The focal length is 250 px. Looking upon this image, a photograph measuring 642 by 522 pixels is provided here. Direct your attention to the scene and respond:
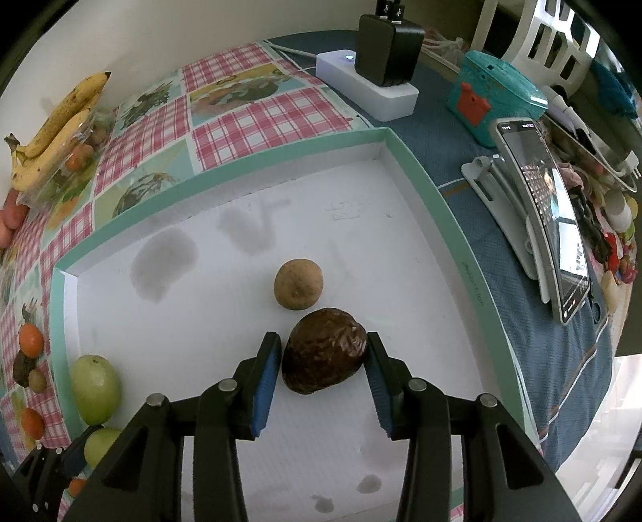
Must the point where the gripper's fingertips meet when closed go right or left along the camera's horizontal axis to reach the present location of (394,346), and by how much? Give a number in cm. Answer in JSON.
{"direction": "right", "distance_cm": 4.0}

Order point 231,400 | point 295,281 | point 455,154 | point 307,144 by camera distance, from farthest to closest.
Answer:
point 455,154 > point 307,144 > point 295,281 > point 231,400

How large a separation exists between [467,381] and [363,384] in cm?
6.6

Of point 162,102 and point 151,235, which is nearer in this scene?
point 151,235

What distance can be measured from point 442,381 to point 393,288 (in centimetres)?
6.3

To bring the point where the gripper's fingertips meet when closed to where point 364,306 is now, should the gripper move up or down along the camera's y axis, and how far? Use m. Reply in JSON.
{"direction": "up", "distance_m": 0.019}

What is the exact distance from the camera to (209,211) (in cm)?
15.3

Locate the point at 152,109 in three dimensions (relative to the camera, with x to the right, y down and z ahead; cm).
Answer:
(-21.8, -21.7, 20.9)

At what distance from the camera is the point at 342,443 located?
11.1 centimetres

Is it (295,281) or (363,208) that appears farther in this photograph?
(363,208)

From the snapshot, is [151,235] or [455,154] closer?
[151,235]

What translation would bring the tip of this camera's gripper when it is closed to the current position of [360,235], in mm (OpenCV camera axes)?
(24, -61, 18)

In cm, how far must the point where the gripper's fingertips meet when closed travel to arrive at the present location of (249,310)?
4.4

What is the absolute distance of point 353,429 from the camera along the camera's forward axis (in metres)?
0.11

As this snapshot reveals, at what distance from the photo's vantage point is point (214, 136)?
16.9 centimetres

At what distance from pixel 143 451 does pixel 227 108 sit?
0.25 m

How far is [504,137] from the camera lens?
113 mm

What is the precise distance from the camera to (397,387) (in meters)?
0.07

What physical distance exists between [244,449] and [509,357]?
6.06 inches

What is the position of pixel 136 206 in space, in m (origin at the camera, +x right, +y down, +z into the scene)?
(-0.121, -0.046, 0.125)

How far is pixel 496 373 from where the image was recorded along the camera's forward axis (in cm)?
10.7

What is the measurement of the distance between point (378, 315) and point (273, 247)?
7.2cm

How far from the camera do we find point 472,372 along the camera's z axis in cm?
12.0

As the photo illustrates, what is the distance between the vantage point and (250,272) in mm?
140

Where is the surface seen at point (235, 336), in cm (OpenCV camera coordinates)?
(-4.7, 3.4, 12.9)

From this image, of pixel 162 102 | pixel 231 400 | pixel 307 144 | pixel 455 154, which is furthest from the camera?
pixel 162 102

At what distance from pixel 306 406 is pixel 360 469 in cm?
5.1
